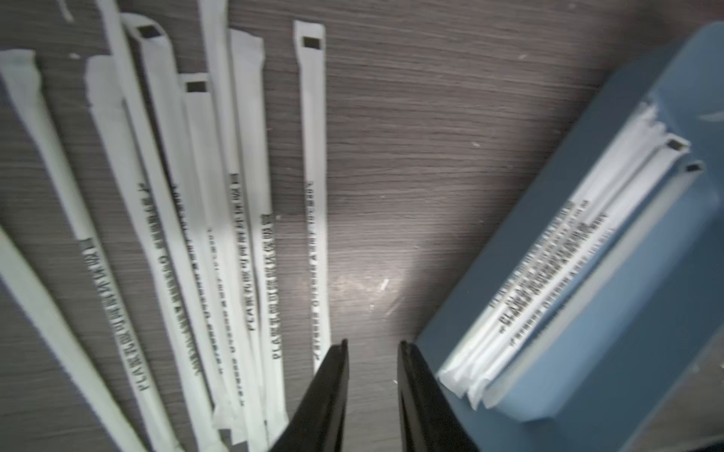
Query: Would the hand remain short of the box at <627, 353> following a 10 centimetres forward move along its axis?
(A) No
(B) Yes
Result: A
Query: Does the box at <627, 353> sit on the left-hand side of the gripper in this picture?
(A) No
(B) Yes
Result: A
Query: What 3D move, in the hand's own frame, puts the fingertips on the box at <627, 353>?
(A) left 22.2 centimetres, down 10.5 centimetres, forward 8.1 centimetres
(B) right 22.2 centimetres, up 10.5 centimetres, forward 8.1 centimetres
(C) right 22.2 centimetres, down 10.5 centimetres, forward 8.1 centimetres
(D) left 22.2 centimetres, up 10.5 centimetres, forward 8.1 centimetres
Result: C
